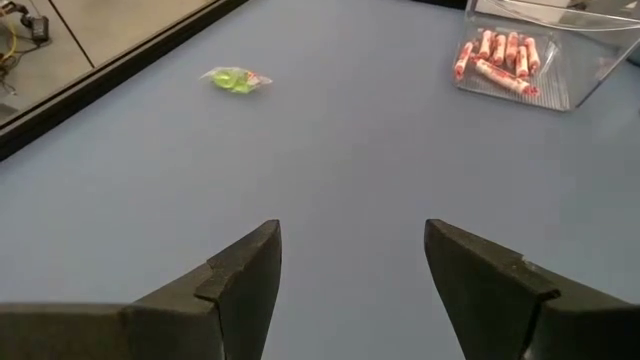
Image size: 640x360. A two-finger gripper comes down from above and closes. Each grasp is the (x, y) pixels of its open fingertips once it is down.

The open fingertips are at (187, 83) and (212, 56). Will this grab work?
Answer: No

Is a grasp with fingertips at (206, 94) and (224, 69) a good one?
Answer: Yes

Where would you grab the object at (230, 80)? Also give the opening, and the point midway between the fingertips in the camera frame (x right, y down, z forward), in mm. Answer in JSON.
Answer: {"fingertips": [[250, 104], [259, 70]], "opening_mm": 67, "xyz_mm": [-74, -107, 357]}

